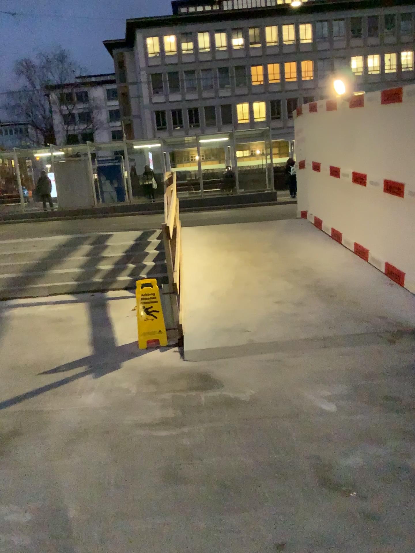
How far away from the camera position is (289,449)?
98.5 inches

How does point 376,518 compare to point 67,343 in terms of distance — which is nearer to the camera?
point 376,518

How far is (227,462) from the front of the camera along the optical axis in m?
2.43

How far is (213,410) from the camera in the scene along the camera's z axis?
2990mm

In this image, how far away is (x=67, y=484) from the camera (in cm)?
236

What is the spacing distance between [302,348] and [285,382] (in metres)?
0.63

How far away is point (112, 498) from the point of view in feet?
7.27

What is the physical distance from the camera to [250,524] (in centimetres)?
200

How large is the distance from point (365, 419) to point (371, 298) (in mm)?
2328

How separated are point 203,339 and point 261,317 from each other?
0.72 metres

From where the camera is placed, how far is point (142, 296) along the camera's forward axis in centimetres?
449

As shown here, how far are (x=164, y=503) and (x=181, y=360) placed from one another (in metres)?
1.69

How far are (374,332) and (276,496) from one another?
2.30m

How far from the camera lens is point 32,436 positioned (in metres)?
2.85

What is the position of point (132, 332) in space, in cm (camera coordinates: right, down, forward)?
(-77, 64, 472)

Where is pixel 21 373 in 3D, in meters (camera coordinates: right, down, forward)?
(-1.57, 0.88, 3.88)

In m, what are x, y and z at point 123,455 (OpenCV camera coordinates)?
(-0.47, 1.04, 2.56)

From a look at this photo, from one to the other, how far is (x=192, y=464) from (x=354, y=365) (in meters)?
1.63

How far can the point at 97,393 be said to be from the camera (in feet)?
11.0
